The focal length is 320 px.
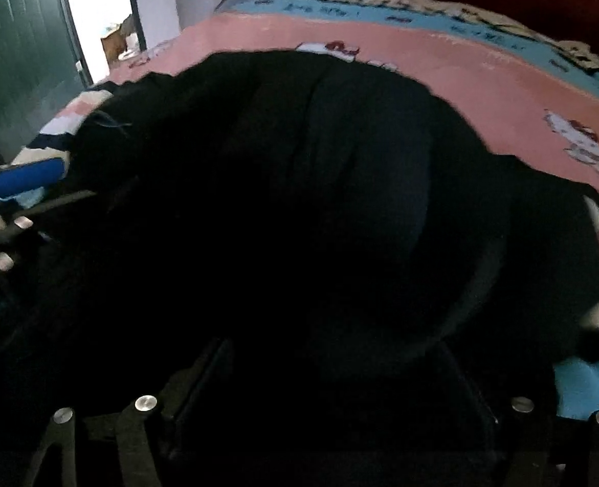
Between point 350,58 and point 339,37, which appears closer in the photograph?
point 350,58

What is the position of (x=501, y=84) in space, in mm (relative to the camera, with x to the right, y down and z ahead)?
(404, -338, 495)

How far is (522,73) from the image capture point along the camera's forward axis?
1.819 ft

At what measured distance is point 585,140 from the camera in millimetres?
394

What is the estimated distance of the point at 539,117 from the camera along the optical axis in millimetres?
426

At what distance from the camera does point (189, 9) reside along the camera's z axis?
3.364ft

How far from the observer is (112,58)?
2.10 metres

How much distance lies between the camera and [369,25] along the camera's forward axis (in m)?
0.68

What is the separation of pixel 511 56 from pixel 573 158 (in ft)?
1.66

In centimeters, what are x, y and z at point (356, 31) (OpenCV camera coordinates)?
(12.4, -52.1, 63.8)

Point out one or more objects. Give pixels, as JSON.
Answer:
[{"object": "green door", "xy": [10, 36]}]

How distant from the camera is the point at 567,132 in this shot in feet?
1.33

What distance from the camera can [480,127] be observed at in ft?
1.27

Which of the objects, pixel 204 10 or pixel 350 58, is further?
pixel 204 10

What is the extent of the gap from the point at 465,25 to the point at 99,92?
1.06m

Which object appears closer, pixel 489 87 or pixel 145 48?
pixel 489 87

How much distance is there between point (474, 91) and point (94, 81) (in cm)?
223.2

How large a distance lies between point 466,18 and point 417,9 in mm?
191
